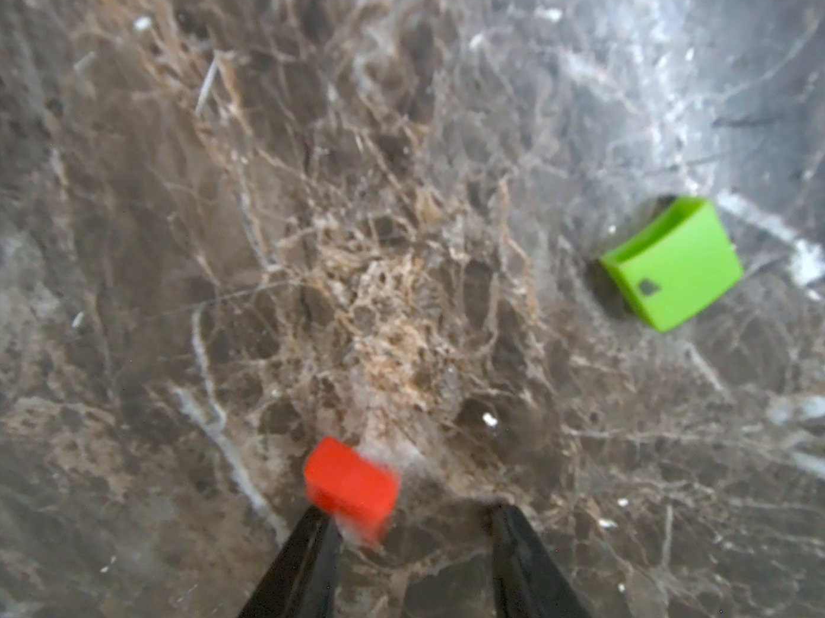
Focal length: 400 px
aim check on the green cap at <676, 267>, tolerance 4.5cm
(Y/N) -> N.
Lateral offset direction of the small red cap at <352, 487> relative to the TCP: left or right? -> For the small red cap at <352, 487>, it's left.
